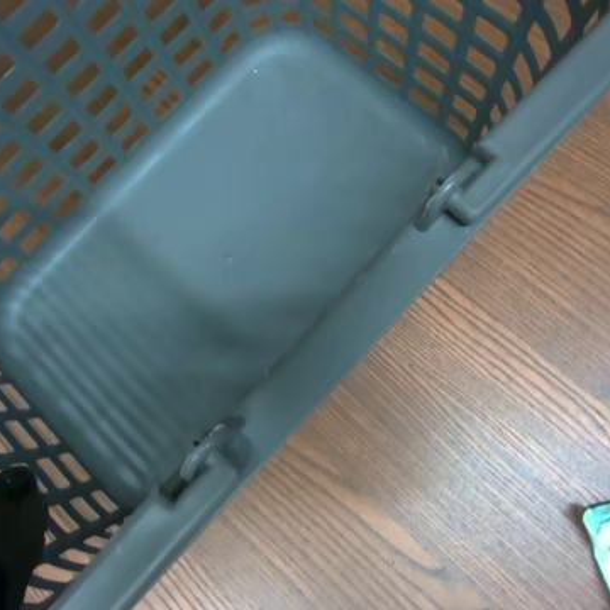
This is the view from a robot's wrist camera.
How far apart are the fingertips and the grey basket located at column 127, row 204? Give it in cm. Format: JSON
=> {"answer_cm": 40.3}
